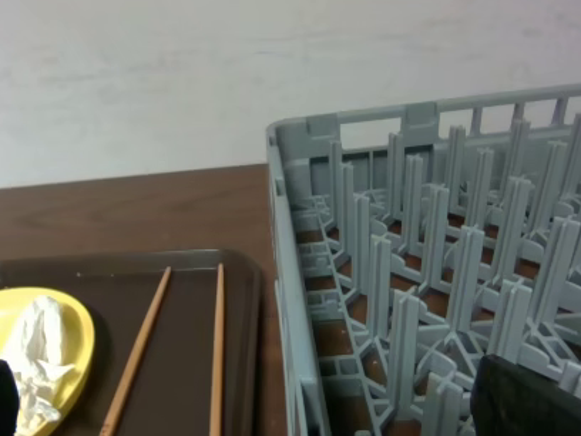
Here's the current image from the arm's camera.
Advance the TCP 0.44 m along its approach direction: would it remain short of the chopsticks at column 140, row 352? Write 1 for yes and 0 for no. 0
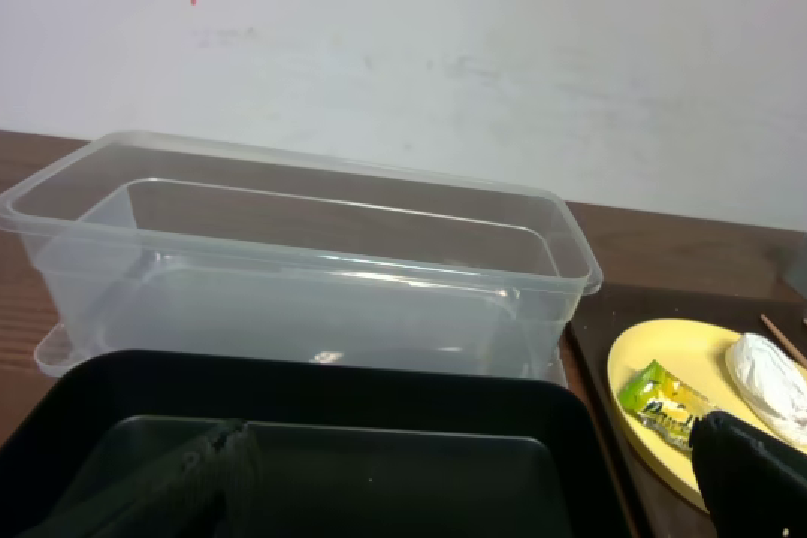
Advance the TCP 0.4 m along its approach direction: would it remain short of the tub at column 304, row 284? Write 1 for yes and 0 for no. 0
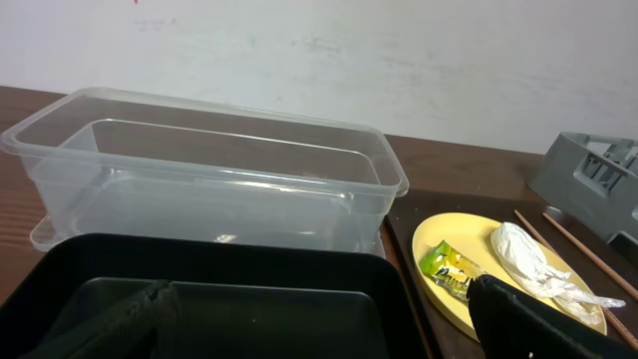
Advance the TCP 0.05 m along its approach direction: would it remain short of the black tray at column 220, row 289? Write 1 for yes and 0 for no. 1
